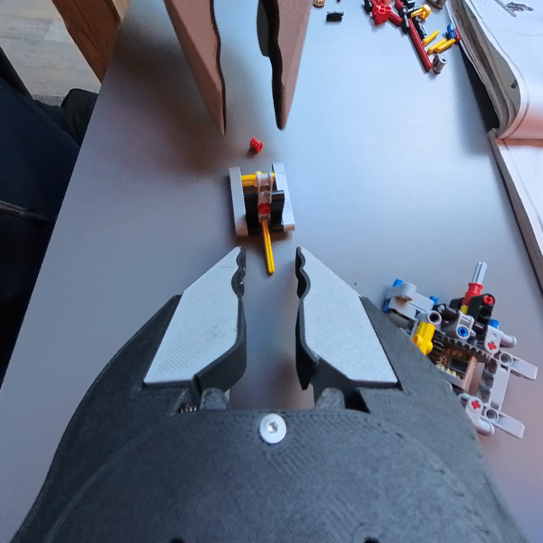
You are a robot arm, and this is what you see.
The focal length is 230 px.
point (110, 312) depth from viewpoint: 0.143 m
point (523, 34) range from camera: 0.211 m
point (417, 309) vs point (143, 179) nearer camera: Point (417, 309)
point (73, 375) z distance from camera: 0.132 m
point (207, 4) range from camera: 0.115 m
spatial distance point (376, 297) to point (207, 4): 0.188 m
